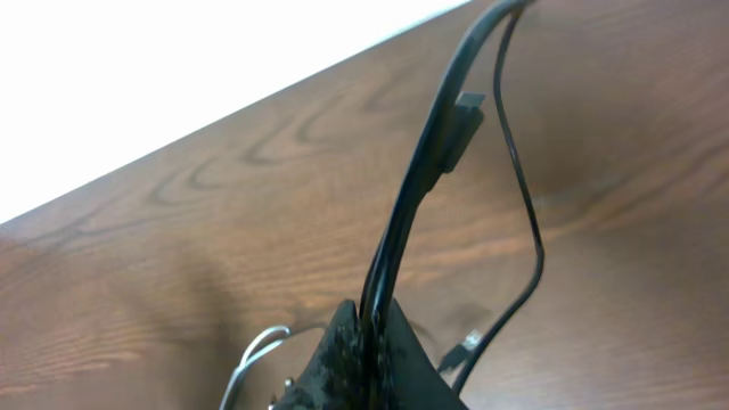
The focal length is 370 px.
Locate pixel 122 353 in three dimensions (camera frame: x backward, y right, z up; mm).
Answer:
(-538, -351, -221)

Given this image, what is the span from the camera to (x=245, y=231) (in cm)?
52.3

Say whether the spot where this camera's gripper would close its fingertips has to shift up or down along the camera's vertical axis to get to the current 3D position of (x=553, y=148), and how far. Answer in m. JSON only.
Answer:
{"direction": "up", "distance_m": 0.093}

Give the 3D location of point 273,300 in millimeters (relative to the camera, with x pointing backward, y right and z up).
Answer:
(-467, -110, -123)

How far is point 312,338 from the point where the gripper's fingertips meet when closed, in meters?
0.36

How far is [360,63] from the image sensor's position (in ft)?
1.78

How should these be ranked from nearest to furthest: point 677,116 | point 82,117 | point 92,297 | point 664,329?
point 664,329, point 677,116, point 82,117, point 92,297

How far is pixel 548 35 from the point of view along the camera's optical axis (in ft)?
1.44

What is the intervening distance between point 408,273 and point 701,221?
27.1cm

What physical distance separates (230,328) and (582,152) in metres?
0.47

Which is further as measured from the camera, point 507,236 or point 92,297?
point 92,297

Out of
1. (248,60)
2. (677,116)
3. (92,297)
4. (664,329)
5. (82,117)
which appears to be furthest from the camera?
(92,297)

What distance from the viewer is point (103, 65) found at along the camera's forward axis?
0.48m

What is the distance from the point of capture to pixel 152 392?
0.49 metres

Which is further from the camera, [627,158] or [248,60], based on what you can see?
[248,60]

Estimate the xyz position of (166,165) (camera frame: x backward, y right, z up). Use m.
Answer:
(-0.639, -0.337, 0.065)

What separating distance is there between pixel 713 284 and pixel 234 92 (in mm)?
609

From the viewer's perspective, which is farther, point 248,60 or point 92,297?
point 92,297

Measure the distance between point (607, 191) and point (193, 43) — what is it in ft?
1.70

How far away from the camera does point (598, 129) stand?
38.2 centimetres

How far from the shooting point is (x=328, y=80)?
0.56m

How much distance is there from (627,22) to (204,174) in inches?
23.61

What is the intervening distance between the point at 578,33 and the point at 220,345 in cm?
58.1

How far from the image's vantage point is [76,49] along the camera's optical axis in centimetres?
45.8

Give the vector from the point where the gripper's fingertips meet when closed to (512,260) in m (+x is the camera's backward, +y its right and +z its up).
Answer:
(-0.280, 0.153, -0.023)

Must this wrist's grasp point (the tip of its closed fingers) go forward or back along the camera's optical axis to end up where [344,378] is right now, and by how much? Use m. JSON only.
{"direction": "back", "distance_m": 0.026}

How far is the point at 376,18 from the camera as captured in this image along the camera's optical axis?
502 mm
